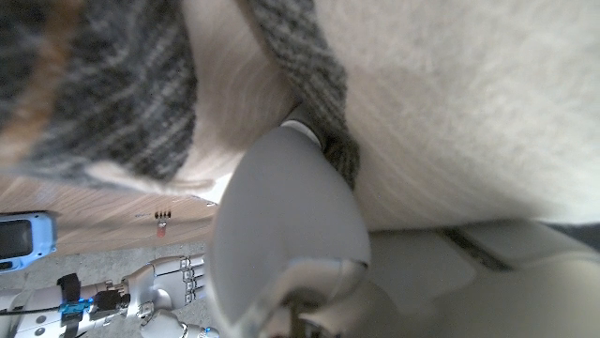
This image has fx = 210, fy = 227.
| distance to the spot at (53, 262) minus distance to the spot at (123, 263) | -10.8 cm |
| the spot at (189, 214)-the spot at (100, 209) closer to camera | the spot at (100, 209) |
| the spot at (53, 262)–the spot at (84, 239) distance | 31.7 cm |
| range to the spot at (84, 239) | 47.3 cm |
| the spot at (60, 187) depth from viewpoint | 22.1 cm |
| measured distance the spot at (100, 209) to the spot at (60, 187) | 10.0 cm |
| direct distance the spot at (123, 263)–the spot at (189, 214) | 54.7 cm |
